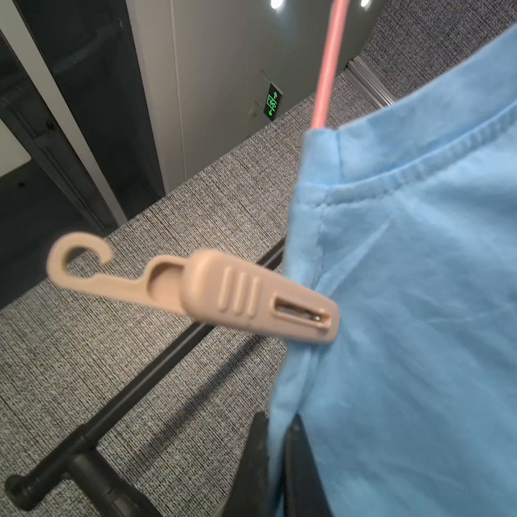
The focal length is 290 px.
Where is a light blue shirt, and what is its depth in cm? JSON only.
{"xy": [482, 219], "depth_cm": 9.9}
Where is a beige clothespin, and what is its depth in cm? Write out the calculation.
Location: (215, 288)
Endpoints: (188, 315), (202, 250)
Span in pixels = √((202 - 188)² + (315 - 250)²) = 66 px
Real span ≈ 1.6 cm
Distance from the camera = focal length · real span / span in pixels = 290 · 1.6 / 66 = 7.0 cm
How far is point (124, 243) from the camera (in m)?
0.528
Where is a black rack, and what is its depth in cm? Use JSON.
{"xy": [74, 462], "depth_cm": 23.1}
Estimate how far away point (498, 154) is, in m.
0.100
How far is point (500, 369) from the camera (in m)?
0.098
